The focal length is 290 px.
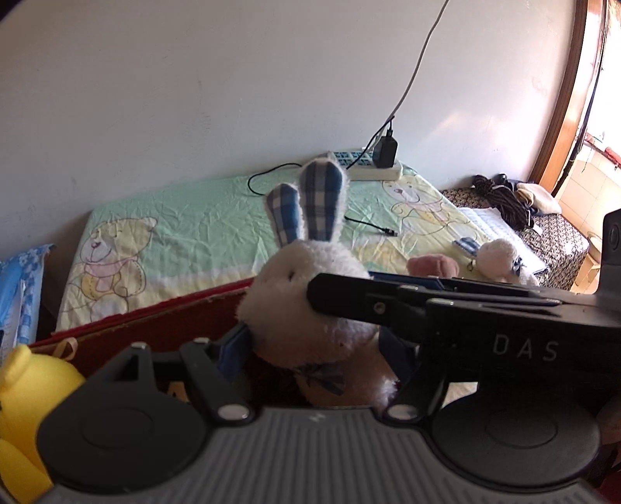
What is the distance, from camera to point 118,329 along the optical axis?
0.163 metres

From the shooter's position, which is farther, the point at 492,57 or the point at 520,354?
the point at 492,57

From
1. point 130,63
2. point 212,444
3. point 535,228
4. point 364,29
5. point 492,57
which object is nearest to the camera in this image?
point 212,444

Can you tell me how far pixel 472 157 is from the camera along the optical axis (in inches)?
34.95

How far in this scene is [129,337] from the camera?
0.170 m

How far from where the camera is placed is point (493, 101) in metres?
0.748

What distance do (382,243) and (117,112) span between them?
550mm

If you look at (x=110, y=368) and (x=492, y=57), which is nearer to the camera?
(x=110, y=368)

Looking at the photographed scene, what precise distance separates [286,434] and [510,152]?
129.6cm

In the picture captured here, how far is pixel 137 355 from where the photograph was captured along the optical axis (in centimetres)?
8.3

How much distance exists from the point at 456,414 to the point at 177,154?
0.607m

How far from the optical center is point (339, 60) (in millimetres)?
511

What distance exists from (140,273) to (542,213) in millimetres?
1336

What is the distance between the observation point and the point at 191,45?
0.378 metres

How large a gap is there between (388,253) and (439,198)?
262 millimetres

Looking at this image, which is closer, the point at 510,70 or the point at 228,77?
the point at 228,77

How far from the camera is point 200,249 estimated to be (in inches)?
16.47

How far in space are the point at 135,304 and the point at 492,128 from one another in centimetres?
113.2

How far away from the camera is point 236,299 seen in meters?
0.203

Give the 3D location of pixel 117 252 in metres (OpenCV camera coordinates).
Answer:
(-0.333, -0.008, 0.389)

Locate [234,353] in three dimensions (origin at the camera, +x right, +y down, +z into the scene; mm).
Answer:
(-38, 42, 119)

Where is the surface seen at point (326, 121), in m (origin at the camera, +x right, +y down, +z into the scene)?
(0.014, -0.307, 0.605)

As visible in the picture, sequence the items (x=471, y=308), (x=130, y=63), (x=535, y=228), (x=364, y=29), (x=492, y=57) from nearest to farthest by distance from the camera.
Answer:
(x=471, y=308) < (x=130, y=63) < (x=364, y=29) < (x=492, y=57) < (x=535, y=228)
